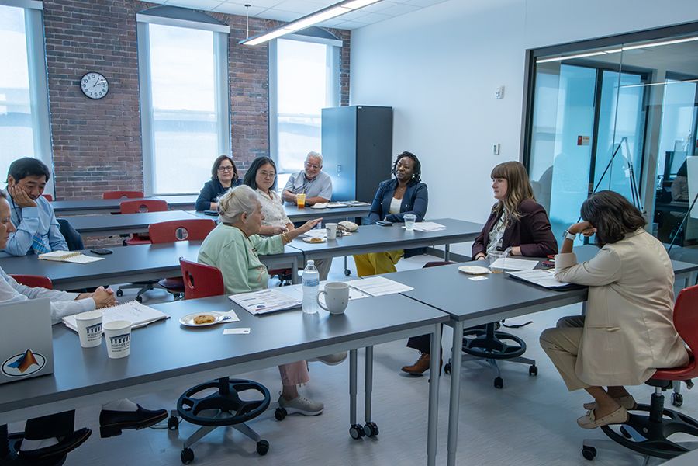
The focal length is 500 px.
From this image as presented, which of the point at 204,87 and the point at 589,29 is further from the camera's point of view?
the point at 204,87

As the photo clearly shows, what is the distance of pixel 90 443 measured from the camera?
240cm

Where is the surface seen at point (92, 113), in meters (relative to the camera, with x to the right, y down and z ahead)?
(-3.35, -1.57, 6.51)

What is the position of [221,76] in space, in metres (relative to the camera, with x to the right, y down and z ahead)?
(-1.88, -2.30, 7.34)

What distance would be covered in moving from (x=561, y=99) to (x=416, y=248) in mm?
2527

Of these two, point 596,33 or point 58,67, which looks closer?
point 596,33

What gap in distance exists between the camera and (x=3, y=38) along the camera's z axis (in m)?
6.02

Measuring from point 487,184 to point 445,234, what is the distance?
91.6 inches

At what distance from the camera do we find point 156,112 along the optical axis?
23.0ft

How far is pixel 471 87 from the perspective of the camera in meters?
6.15

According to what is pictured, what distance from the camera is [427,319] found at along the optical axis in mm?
1967

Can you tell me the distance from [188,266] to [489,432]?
5.71 feet

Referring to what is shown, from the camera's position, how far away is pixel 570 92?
5.16m

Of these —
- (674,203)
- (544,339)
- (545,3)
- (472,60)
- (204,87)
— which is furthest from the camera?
(204,87)

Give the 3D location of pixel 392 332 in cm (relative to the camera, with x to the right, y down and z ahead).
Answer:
(16, 38, 190)

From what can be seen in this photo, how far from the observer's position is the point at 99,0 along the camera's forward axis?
6383 mm

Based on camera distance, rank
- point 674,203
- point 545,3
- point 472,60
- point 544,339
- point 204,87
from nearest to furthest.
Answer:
point 544,339 → point 674,203 → point 545,3 → point 472,60 → point 204,87

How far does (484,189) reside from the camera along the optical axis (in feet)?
19.9

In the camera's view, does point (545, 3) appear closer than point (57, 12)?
Yes

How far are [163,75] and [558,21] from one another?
5.12 m

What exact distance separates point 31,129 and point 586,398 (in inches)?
267

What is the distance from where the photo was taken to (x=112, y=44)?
257 inches

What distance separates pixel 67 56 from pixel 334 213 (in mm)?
4087
